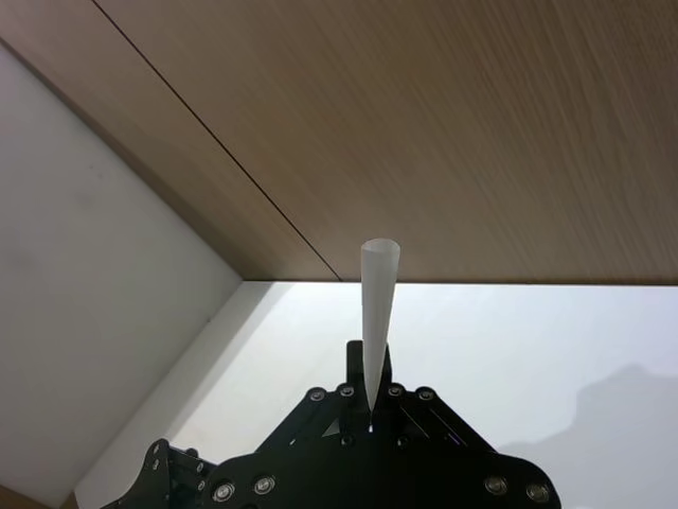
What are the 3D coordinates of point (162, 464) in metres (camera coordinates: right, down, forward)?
(-0.101, 0.120, 0.235)

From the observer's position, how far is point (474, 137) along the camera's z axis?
1.131 feet

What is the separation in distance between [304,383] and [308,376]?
1.0cm

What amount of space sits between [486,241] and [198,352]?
644 mm

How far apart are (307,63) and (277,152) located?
151mm

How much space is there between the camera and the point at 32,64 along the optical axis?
698 mm

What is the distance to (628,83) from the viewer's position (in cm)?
25.4

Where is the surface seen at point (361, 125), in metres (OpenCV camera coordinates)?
(0.020, -0.125, 0.402)

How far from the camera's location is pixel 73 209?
0.764m

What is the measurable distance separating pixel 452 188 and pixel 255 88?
233 mm

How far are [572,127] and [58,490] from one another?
984 mm

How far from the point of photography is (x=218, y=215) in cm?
77.0

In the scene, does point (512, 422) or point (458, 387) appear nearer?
point (512, 422)

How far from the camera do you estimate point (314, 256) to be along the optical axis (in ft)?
2.235

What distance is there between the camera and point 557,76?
27.3cm

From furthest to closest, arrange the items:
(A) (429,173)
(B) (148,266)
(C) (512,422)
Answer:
(B) (148,266) > (A) (429,173) > (C) (512,422)

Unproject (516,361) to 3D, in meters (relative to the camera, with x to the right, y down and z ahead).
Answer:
(0.164, 0.099, 0.387)

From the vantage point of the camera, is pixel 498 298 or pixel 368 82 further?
pixel 498 298

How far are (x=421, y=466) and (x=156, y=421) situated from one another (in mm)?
783

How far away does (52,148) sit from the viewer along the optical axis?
74.0cm

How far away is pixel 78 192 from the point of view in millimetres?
768

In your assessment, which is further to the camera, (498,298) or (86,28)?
(86,28)

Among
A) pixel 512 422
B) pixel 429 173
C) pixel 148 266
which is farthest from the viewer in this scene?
pixel 148 266
